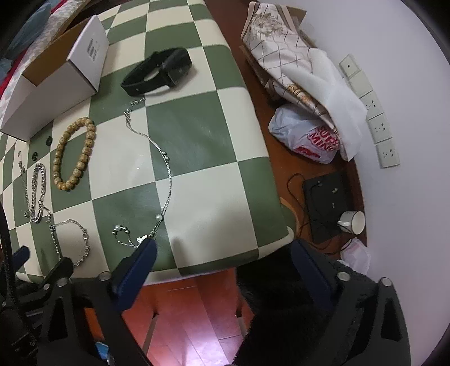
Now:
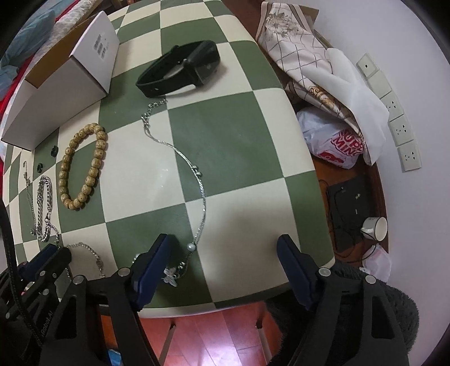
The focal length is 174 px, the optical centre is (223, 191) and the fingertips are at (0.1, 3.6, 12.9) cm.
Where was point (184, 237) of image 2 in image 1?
[153, 210]
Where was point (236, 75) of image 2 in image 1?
[204, 77]
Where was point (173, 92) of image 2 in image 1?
[151, 91]
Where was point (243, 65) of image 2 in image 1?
[212, 68]
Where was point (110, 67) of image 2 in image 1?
[100, 68]
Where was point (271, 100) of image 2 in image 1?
[232, 98]
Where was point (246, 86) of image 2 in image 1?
[211, 86]
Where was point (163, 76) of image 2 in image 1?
[143, 78]
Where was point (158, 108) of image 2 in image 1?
[138, 105]
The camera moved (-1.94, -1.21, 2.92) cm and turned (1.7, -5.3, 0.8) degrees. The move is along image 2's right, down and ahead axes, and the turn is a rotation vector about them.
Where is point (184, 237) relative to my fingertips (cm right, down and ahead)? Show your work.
In image 1: (153, 210)
Lens distortion: small
Corrected for the turn = (153, 210) rotated by (-1.7, 5.3, -0.8) degrees = (171, 215)
Parallax in y = 215 − 237 = -22 px
Pixels from centre = 215 − 191 = 24 px
Depth = (focal length × move down − pixels from centre × move ahead) ÷ parallax = (174 × (-1.21) − 24 × 2.92) ÷ (-22) = (-210.54 − 70.08) ÷ (-22) = -280.62 ÷ (-22) = 12.8 cm
Right of the camera ≈ -3.1 cm
Down from the camera ≈ 3.6 cm
Offset = (right, down, depth) − fingertips = (-3.1, 3.6, 12.8) − (0.1, 3.6, 12.9) = (-3.2, 0.0, -0.1) cm
Between the fingers? maybe
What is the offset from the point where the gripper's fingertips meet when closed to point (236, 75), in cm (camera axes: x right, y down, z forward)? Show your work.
In image 1: (204, 77)
Lens distortion: too large to triangulate
Depth by eye ≈ 13.8 cm
Right of the camera ≈ 1.2 cm
Down from the camera ≈ -10.9 cm
Offset = (right, down, depth) − fingertips = (1.2, -10.9, 13.8) − (0.1, 3.6, 12.9) = (1.1, -14.5, 0.9) cm
Between the fingers? no
